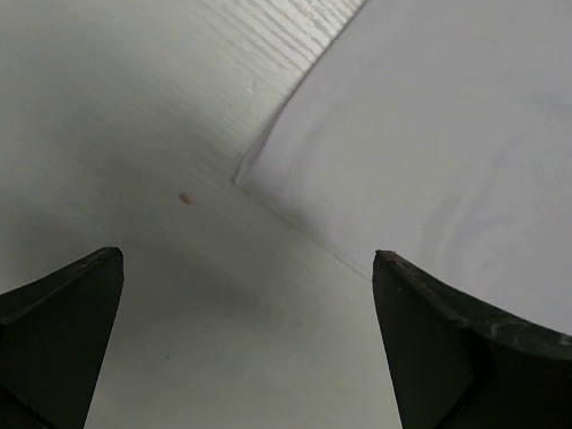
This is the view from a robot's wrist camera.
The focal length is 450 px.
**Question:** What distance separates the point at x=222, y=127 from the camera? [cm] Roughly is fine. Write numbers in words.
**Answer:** Nineteen centimetres.

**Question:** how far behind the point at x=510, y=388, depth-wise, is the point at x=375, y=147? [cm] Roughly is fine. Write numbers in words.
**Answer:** Thirteen centimetres.

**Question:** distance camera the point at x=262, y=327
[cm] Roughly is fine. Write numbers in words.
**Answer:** Twenty-two centimetres.

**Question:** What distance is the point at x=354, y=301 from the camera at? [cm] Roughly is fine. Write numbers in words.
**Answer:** Twenty-two centimetres.

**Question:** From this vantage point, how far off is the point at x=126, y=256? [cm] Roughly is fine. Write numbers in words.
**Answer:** Twenty centimetres.

